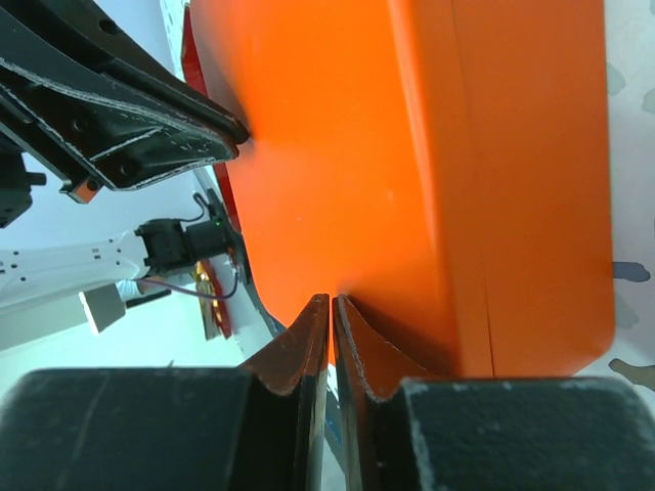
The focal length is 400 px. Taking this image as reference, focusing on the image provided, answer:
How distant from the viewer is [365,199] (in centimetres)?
11.1

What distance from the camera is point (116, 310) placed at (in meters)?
1.372

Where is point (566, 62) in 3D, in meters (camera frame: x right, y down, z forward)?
(0.057, -0.046, 0.098)

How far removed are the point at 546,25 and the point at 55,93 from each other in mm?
206

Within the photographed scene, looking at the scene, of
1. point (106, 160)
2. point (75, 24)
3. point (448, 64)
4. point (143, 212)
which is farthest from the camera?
point (143, 212)

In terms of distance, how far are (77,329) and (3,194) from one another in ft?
9.332

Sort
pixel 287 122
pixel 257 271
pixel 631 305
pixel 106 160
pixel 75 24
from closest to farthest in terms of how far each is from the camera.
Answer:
1. pixel 631 305
2. pixel 287 122
3. pixel 75 24
4. pixel 106 160
5. pixel 257 271

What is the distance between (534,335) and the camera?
0.108 meters

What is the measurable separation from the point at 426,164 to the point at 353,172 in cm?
3.1

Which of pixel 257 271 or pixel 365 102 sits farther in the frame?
pixel 257 271

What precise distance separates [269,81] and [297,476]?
0.129m

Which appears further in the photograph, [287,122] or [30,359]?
[30,359]

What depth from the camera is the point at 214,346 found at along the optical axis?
265.3 cm

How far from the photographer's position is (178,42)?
605mm

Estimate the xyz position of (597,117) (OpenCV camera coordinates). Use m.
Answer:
(0.070, -0.036, 0.106)

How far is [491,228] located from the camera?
0.311ft

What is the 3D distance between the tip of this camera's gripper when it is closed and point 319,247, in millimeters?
20

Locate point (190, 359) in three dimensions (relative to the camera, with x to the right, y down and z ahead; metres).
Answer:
(-0.936, 0.697, 2.594)

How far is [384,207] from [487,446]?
0.257 feet

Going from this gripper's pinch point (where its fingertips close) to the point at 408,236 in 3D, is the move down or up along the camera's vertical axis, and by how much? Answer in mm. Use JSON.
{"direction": "up", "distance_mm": 22}

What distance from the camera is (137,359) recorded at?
256.5 cm

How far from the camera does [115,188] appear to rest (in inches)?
8.57

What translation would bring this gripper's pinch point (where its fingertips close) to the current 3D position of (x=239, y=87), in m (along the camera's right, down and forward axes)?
(-0.041, -0.092, 0.030)

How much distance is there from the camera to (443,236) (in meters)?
0.090

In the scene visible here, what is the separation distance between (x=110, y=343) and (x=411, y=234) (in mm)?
2980

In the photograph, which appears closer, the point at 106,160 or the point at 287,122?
the point at 287,122

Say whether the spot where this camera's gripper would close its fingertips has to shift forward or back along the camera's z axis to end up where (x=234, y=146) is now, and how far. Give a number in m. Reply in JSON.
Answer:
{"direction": "forward", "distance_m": 0.038}
